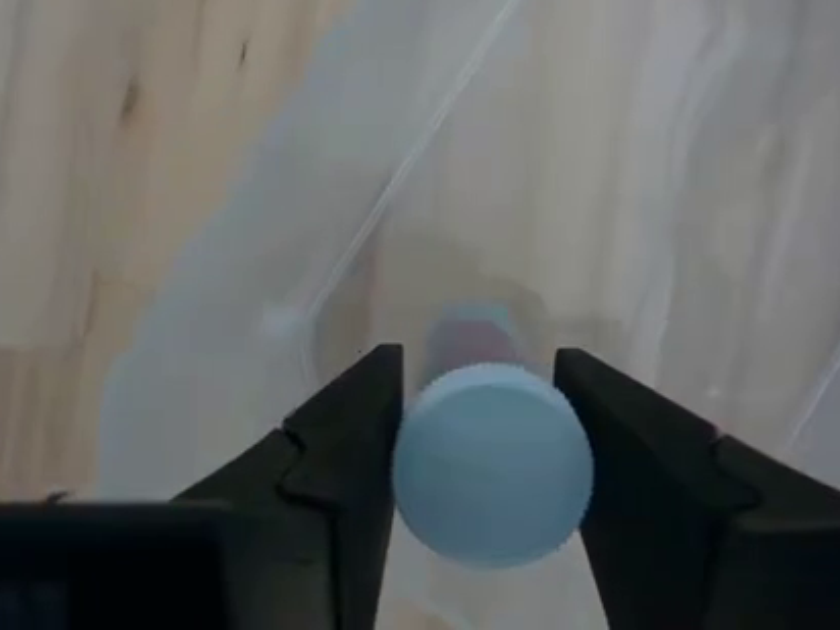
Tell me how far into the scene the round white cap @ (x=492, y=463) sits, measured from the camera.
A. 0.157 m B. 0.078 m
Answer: B. 0.078 m
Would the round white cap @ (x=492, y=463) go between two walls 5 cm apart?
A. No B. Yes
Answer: B. Yes
